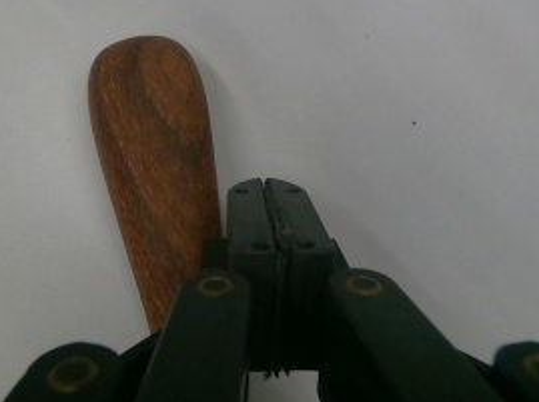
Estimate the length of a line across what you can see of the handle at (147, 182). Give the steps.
True size ≈ 2.2 cm
Endpoints: (111, 192), (212, 166)
Size in pixels = √((212 − 111)² + (192 − 166)²) = 104 px
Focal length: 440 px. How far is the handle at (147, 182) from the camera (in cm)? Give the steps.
Distance = focal length × true size / size in pixels = 440 × 2.2 / 104 = 9.3 cm
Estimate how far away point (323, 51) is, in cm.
13.3
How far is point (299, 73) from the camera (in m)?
0.132
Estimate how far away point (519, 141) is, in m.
0.132
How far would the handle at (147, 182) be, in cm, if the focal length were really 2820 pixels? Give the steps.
Distance = focal length × true size / size in pixels = 2820 × 2.2 / 104 = 59.7 cm
